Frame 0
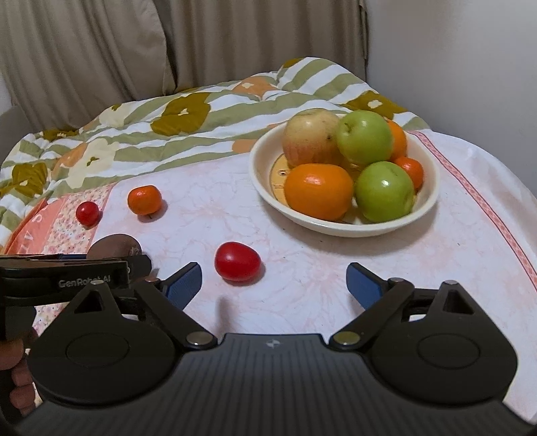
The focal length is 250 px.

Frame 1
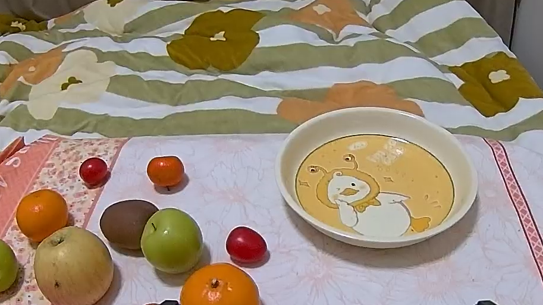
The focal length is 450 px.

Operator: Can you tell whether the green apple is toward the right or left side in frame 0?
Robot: right
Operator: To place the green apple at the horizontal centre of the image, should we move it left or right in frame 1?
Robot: right
